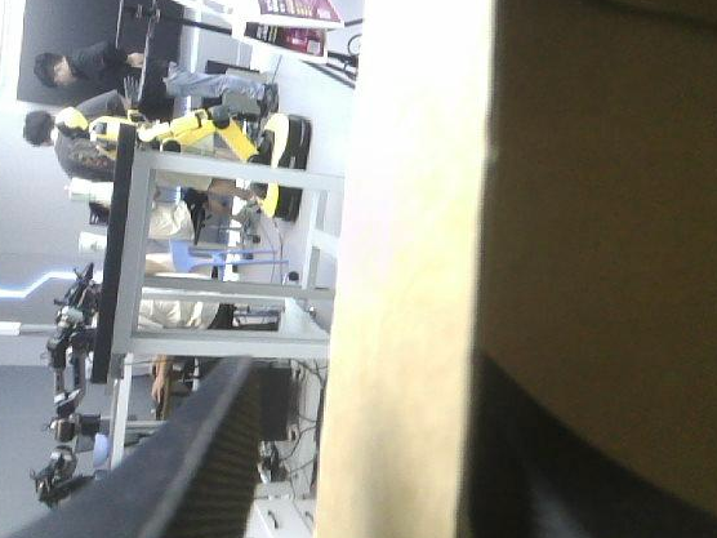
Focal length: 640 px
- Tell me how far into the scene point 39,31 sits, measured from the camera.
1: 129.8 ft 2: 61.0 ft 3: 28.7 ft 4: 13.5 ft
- 4
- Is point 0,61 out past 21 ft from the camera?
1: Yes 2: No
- 2
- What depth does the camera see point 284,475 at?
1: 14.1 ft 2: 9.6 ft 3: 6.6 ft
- 2
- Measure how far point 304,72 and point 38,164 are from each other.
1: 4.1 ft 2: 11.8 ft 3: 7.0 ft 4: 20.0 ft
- 3
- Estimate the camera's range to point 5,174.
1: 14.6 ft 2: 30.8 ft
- 1
